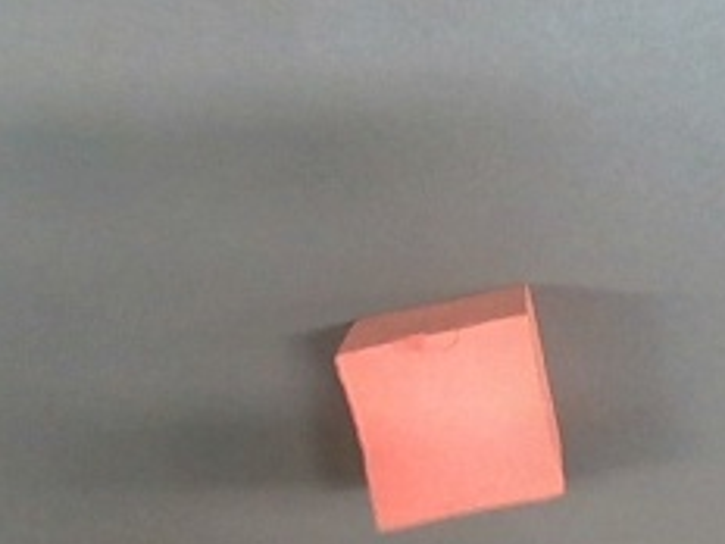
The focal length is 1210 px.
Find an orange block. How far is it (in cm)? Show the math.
Pixel: (448, 379)
Endpoints: (357, 429), (549, 389)
Size in pixels = sqrt((549 - 357)^2 + (429 - 389)^2) = 196 px
True size: about 6.1 cm
Distance = focal length * true size / size in pixels = 1210 * 6.1 / 196 = 37.7 cm
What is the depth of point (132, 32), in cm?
40.4
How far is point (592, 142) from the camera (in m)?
0.41
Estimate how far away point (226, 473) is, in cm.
45.2
